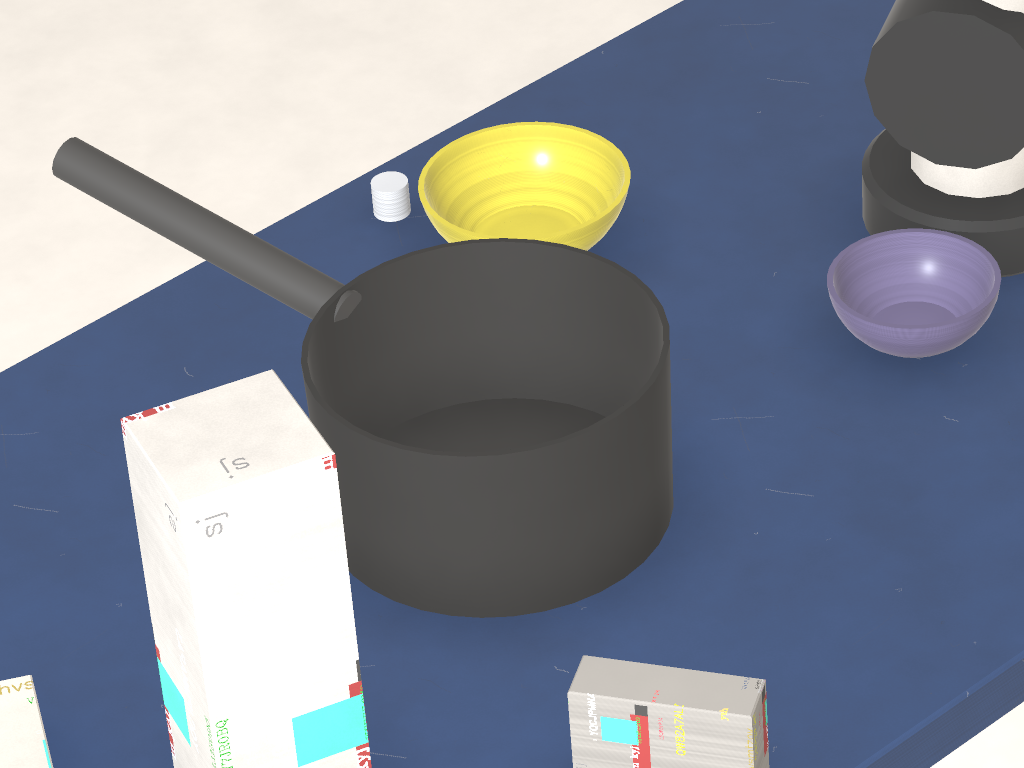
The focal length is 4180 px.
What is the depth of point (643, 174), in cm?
219.1
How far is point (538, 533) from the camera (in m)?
1.880
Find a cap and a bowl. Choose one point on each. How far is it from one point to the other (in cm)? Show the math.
Cap: pixel (390, 196), depth ≈ 216.1 cm
Bowl: pixel (526, 185), depth ≈ 217.0 cm
Offset in the image plane ≈ 7.1 cm
Depth offset = 217.0 - 216.1 = 0.9 cm
Total distance = sqrt(offset in the image plane^2 + depth offset^2) = sqrt(7.1^2 + 0.9^2) = 7.2 cm
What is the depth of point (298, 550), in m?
1.710
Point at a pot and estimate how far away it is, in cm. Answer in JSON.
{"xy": [466, 388], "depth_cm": 202.9}
